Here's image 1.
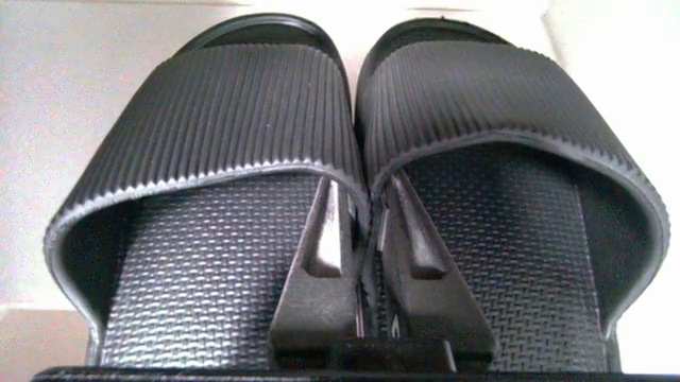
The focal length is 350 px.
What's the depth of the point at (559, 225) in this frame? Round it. Estimated at 5 inches.
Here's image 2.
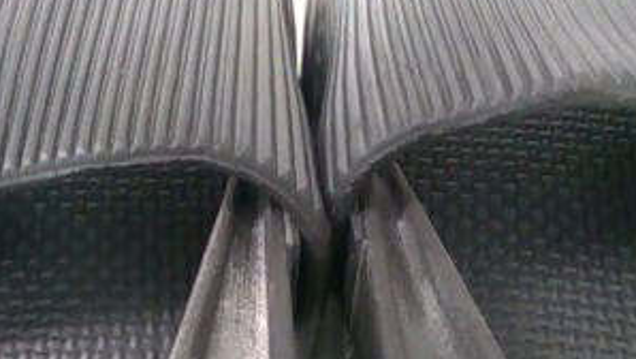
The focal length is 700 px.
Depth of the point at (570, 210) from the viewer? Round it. Looks like 5 inches.
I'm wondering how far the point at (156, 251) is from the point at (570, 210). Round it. Approximately 3 inches.
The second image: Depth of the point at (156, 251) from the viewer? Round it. Its depth is about 4 inches.
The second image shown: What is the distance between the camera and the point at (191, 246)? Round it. 4 inches.
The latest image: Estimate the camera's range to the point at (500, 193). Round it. I'd estimate 5 inches.
